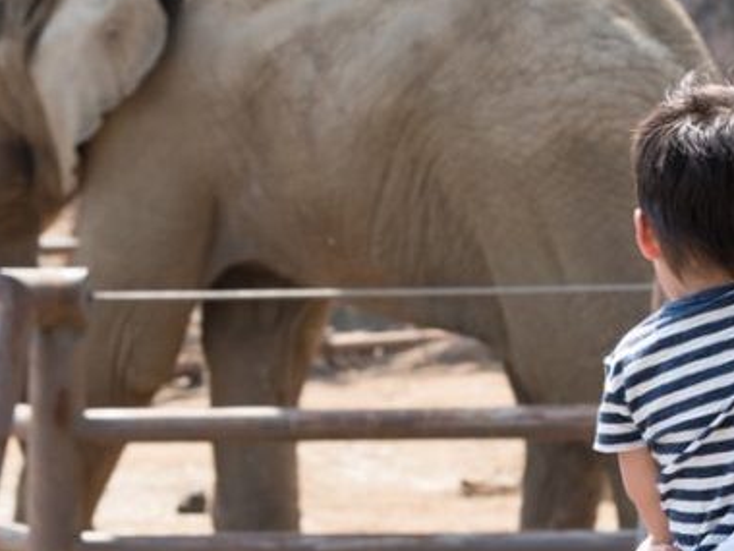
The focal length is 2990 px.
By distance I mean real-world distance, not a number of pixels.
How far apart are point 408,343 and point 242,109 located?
25.5ft

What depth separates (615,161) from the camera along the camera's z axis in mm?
7839

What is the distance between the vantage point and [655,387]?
2994mm

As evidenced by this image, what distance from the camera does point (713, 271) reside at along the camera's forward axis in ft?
9.79

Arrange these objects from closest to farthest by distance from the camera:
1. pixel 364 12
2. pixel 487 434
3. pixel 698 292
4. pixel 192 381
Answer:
pixel 698 292
pixel 487 434
pixel 364 12
pixel 192 381

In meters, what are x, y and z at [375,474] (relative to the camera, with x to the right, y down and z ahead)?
(0.04, 0.83, 12.51)

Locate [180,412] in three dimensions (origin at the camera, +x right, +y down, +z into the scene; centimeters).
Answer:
(-43, 32, 702)

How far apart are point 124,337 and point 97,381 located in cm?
15

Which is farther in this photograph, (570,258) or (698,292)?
(570,258)

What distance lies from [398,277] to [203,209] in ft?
2.60

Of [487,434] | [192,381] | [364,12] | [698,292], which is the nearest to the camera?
[698,292]

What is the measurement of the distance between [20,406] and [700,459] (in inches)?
164

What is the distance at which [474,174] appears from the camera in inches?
317

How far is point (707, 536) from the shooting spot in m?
2.97

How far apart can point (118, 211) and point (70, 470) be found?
2.12m

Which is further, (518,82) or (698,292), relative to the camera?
(518,82)

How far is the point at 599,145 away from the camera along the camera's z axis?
25.7 feet

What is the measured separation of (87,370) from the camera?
9052mm

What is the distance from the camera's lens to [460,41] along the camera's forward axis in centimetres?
814

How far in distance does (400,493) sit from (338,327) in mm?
6461

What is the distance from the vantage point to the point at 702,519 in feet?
9.77

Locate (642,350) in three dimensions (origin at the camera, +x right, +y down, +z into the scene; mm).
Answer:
(277, 76, 3009)
